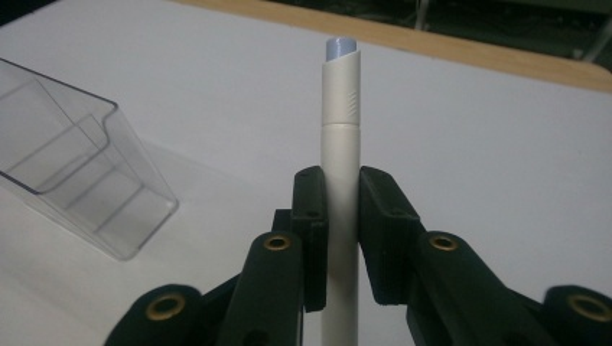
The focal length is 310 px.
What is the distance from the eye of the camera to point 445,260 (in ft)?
0.198

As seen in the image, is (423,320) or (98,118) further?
(98,118)

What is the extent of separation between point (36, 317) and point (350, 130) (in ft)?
0.808

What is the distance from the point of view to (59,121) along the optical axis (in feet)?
0.733

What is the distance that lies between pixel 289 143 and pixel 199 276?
0.142m

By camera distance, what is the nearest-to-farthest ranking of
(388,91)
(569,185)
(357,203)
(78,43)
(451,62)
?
(357,203), (569,185), (388,91), (451,62), (78,43)

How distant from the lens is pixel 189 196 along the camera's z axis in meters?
0.265

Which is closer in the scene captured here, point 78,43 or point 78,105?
point 78,105

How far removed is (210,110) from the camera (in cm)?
33.6

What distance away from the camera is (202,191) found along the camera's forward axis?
0.880 ft

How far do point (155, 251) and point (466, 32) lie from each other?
206.8 centimetres

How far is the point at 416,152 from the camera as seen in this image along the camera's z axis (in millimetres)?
288

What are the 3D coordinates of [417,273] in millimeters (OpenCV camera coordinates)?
(24, 21, 66)

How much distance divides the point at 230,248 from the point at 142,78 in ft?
0.874

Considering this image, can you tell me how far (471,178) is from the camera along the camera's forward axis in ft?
0.877

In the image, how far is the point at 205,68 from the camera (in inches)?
15.27

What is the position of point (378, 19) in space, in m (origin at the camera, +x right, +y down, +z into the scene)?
(0.451, -0.945, 1.923)
